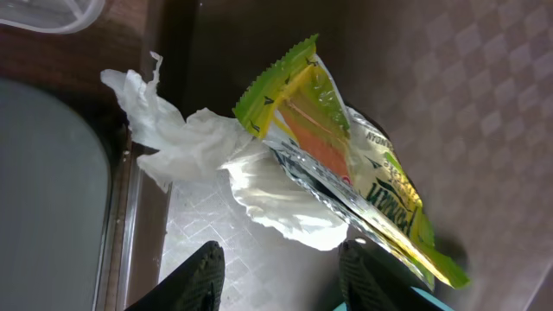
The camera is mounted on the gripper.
> Suppose the white tissue at (204, 145) slid a tiny bit left within the picture. Would its on-screen distance from the green-and-yellow wrapper at (333, 149) grow?
yes
> Which would survive longer if the image were gradually cropped from the left: the green-and-yellow wrapper at (333, 149) or the white tissue at (204, 145)?
the green-and-yellow wrapper
